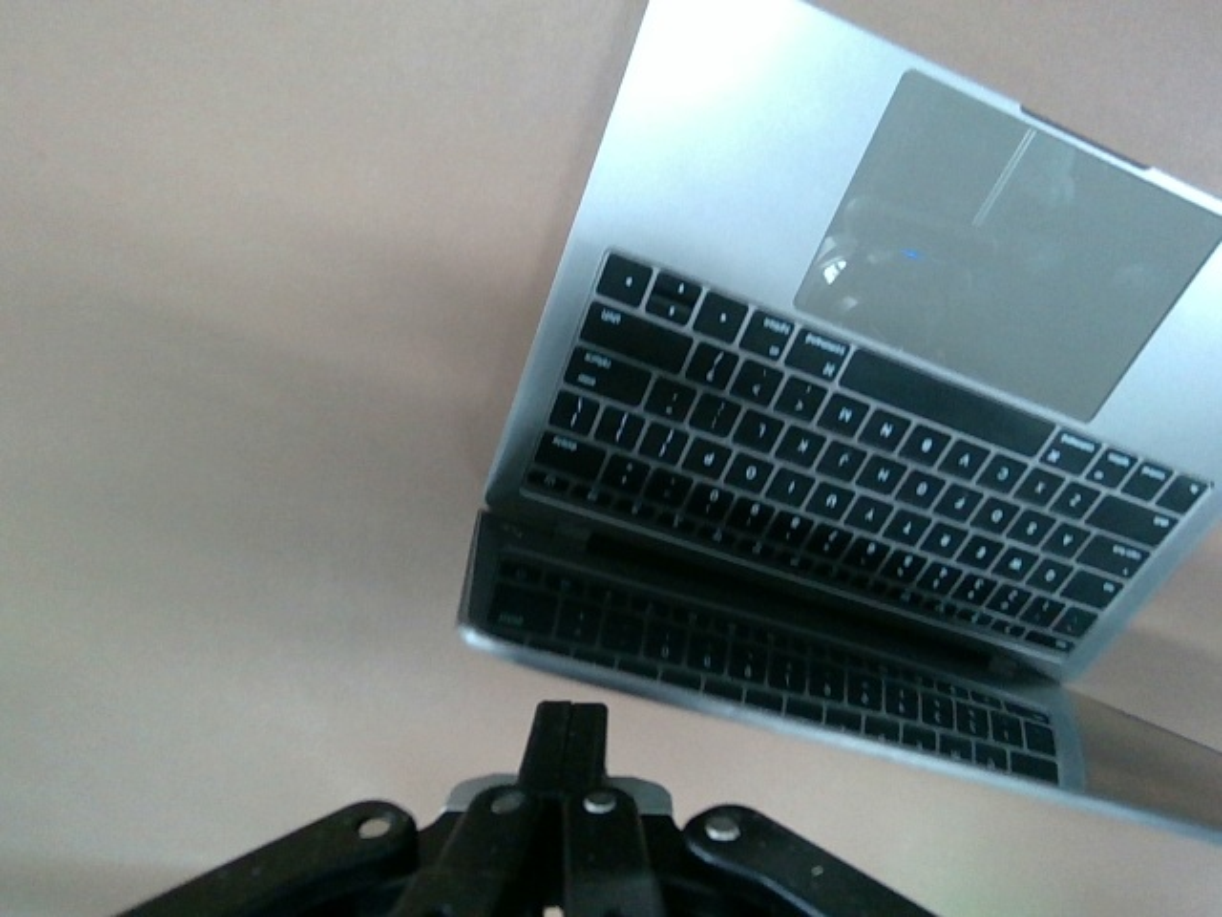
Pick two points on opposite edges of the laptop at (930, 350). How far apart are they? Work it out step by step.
Real size ≈ 23.6 cm
Edge pixels: (833, 742), (995, 95)
Apparent size = √((995 - 833)² + (742 - 95)²) = 667 px
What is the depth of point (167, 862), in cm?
41.5
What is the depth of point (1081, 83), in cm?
24.4
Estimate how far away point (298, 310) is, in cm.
27.5
